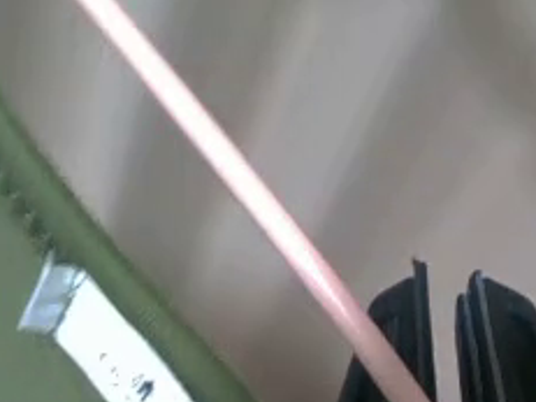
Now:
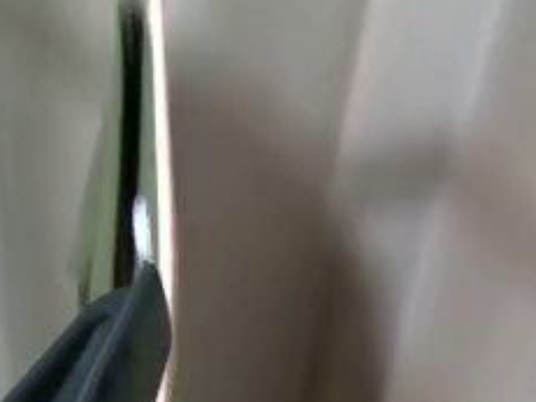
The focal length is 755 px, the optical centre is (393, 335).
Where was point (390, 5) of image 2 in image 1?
out of view
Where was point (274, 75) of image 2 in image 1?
out of view
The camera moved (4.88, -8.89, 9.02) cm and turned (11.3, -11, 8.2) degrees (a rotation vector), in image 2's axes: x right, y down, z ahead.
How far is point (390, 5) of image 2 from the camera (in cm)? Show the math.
In image 1: out of view, so can't triangulate
Depth ≈ 43.4 cm
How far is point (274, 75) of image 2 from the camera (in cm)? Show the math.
In image 1: out of view, so can't triangulate
Depth ≈ 47.6 cm
